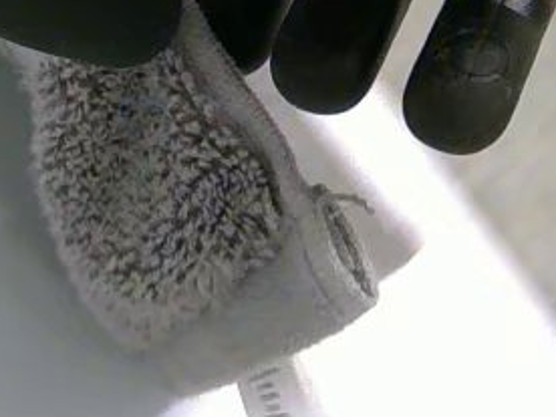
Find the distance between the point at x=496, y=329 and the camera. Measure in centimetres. It's roughly 50 centimetres from the lens.
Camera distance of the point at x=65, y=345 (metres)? Depth: 0.24 metres.
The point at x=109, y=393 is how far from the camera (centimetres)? Close to 24 centimetres.
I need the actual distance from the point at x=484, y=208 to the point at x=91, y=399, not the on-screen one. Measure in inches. Around 16 inches, point to point.
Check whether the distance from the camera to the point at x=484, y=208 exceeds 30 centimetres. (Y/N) Y
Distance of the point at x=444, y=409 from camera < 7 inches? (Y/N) N
